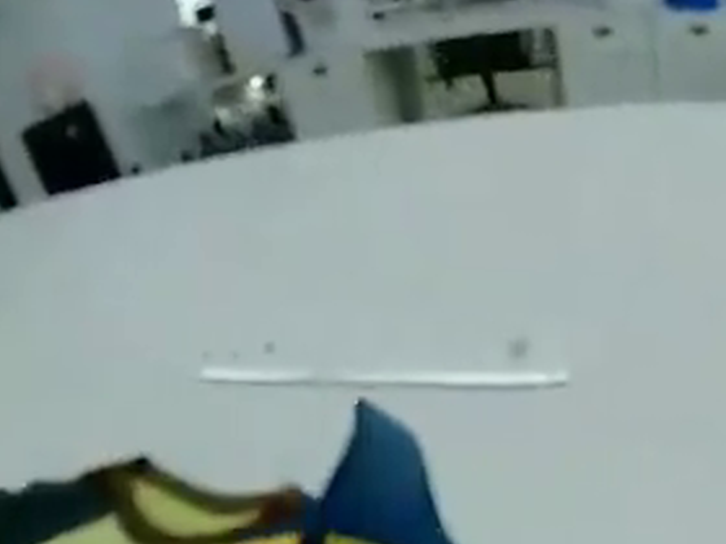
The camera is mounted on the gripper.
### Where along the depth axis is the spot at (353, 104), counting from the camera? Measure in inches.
87.6 in.

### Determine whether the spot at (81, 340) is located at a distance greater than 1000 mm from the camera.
Nope.

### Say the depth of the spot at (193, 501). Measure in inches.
12.3 in.

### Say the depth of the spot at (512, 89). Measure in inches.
118.9 in.

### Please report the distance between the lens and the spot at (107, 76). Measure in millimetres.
2431 mm.

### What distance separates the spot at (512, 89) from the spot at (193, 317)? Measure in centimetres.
293.2 cm.

